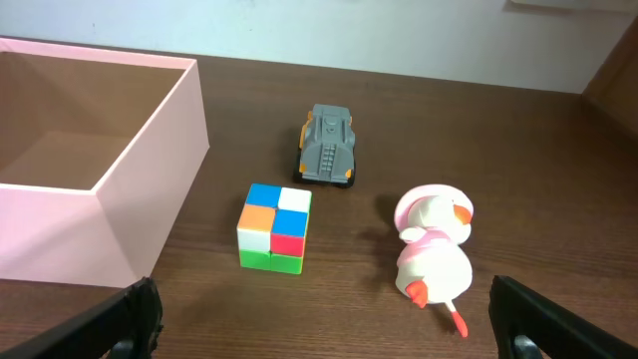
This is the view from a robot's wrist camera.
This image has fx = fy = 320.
Estimate how far the grey toy truck at [326, 165] sits to the left or right of the gripper tips. Answer in cm.
Answer: Right by 0.8 centimetres
What's the spacing between the jaw tips and the toy duck at [435, 209] (cm)?
Answer: 20.5 centimetres
Which way must you shift to be aligned with the colour cube at [275, 213]: left or right?
Answer: Left
